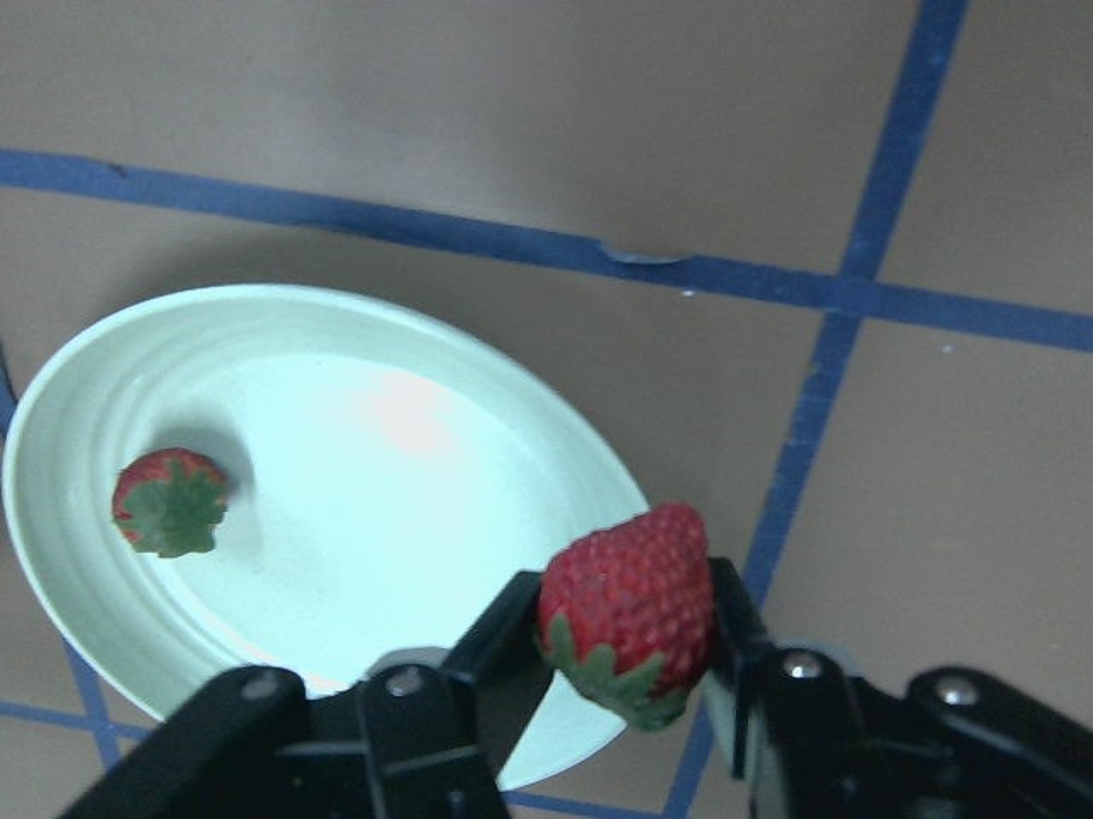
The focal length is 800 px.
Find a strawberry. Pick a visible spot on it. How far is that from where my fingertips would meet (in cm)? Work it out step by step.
Where the fingertips would meet: at (617, 601), depth: about 15.9 cm
Strawberry: at (627, 596), depth: about 12.6 cm
Forward = object depth - fingertip depth = 12.6 - 15.9 = -3.3 cm
Right of the fingertips: about -0.1 cm
Down from the fingertips: about -0.9 cm
Total distance = sqrt(forward^2 + right^2 + down^2) = sqrt((-3.3)^2 + (-0.1)^2 + (-0.9)^2) = 3.4 cm
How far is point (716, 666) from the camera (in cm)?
13.3
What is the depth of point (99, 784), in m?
0.089
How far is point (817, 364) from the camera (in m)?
0.211
